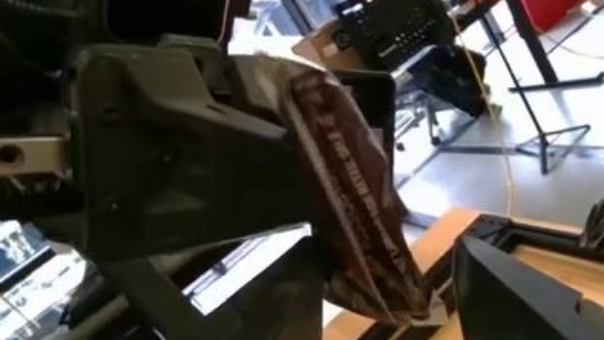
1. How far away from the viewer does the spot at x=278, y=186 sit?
~112 millimetres.
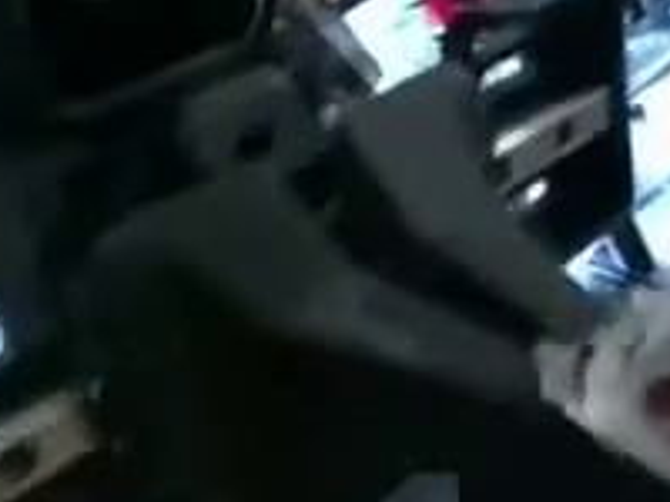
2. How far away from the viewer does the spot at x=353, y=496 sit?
~163 millimetres.
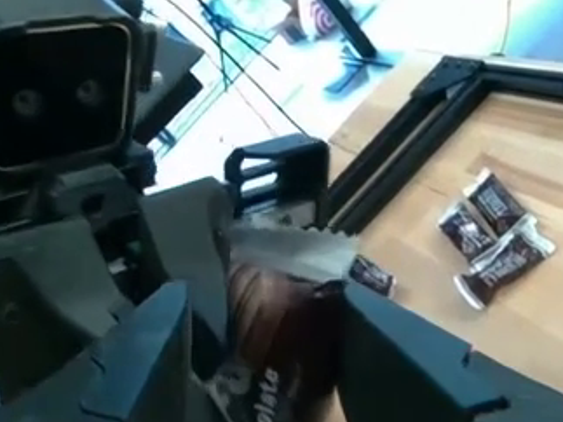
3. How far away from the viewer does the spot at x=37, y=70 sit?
~150 millimetres.
